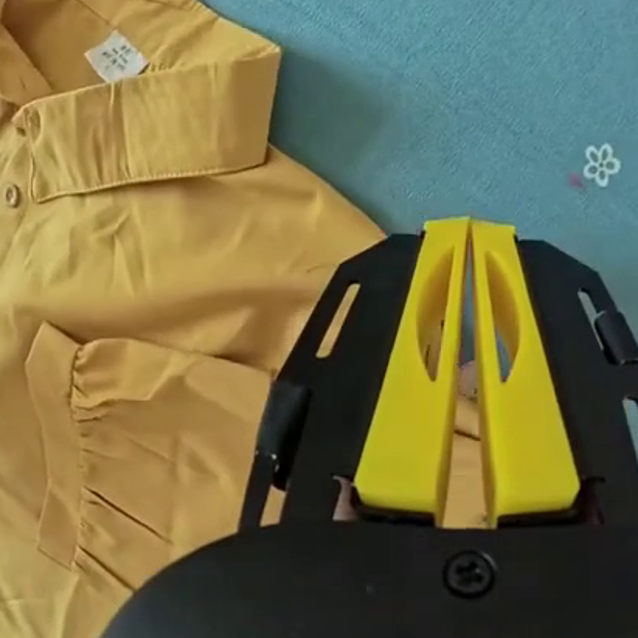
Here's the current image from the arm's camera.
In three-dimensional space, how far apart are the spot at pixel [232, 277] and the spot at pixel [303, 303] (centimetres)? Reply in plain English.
I'd say 3.6 centimetres.
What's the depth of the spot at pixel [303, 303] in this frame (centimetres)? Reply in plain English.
It's 20.7 centimetres away.
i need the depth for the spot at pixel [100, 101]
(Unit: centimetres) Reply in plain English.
Approximately 18.9 centimetres.
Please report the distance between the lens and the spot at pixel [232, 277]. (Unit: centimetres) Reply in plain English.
20.7 centimetres from the camera.
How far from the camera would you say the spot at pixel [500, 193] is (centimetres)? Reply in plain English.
About 18.9 centimetres.
